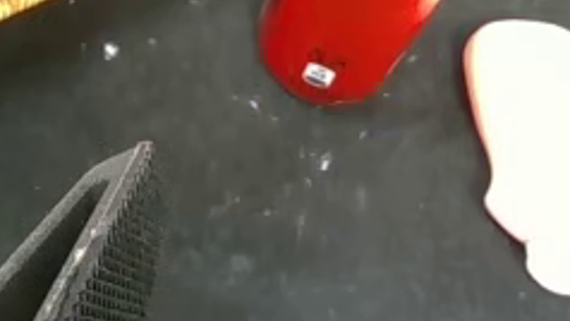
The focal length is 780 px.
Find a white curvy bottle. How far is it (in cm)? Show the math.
Location: (528, 65)
Opposite edges: (520, 21), (560, 294)
Span in pixels = √((560 - 520)² + (294 - 21)²) = 276 px
Actual span ≈ 11.6 cm
Distance = focal length · actual span / span in pixels = 780 · 11.6 / 276 = 32.8 cm
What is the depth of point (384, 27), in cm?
26.3
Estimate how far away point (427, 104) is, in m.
0.33
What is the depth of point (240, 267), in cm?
27.3
